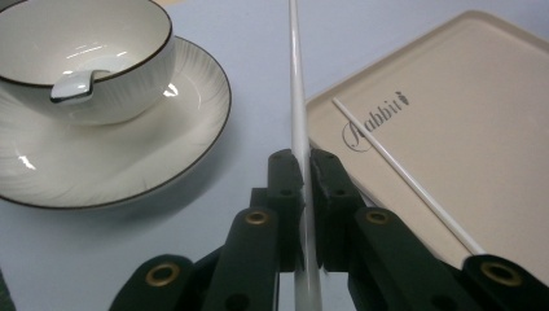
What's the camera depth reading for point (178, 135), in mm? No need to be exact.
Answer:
228 millimetres
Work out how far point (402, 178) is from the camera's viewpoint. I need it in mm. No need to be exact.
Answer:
233 millimetres
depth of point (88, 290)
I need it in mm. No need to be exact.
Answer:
166 millimetres
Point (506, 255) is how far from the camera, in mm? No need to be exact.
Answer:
204 millimetres
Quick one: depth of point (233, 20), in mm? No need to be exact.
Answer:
339 millimetres
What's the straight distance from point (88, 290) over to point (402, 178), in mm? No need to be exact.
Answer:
235 millimetres
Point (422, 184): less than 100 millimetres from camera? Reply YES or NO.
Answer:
NO
